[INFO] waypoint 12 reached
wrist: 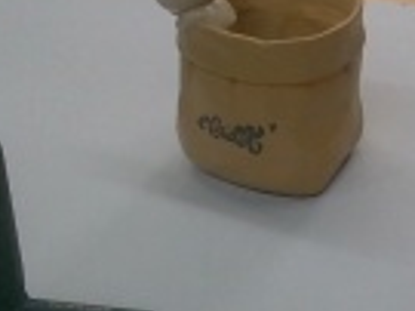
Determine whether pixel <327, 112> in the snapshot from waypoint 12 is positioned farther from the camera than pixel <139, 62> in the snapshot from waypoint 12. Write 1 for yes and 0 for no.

0

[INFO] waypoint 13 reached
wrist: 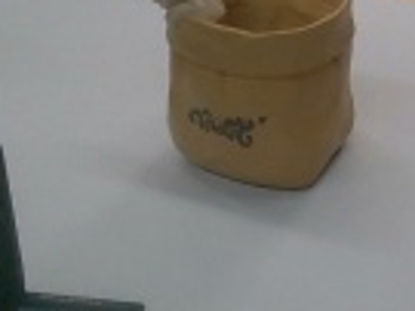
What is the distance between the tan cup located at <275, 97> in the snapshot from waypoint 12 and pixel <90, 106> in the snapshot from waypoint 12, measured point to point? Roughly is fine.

0.15 m

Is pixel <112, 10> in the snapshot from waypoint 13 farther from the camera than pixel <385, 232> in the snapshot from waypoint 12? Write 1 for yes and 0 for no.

1

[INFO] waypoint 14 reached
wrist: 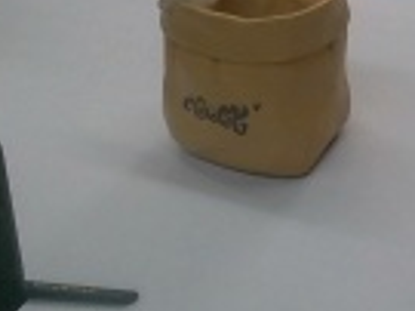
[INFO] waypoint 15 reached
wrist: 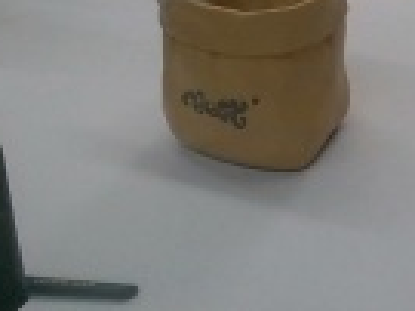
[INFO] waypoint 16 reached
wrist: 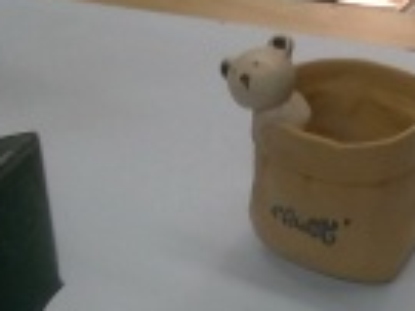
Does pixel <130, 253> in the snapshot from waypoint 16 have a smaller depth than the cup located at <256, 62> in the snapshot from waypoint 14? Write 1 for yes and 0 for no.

0

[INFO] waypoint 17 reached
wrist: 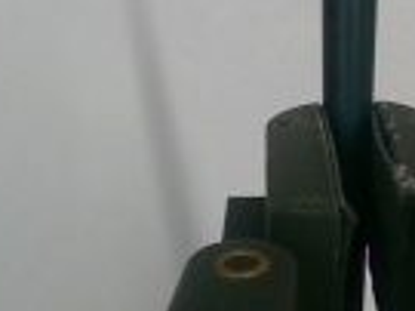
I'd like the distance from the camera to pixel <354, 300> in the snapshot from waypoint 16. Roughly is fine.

0.28 m

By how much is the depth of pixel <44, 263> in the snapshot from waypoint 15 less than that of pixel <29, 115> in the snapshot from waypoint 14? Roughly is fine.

0.10 m

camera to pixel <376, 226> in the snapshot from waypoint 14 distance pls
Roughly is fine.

0.26 m

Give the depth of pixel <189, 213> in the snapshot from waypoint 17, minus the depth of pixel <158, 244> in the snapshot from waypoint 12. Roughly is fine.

-0.08 m

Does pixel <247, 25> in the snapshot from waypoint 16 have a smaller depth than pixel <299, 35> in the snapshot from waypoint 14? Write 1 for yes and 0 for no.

0

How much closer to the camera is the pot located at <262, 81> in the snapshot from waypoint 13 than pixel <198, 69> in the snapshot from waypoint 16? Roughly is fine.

0.23 m

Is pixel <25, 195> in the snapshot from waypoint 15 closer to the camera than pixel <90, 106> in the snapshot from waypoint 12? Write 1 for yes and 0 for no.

1

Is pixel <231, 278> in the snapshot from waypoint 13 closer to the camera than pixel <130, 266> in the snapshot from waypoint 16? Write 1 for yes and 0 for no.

1

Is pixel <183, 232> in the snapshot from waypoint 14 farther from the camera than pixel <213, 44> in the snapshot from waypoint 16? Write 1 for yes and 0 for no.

0

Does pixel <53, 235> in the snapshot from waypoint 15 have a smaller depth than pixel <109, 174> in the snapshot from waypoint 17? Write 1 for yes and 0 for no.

0

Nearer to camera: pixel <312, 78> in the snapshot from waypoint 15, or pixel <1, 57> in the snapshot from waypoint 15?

pixel <312, 78> in the snapshot from waypoint 15

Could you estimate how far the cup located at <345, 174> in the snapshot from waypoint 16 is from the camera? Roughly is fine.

0.26 m

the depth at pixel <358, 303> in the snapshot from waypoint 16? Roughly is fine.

0.28 m

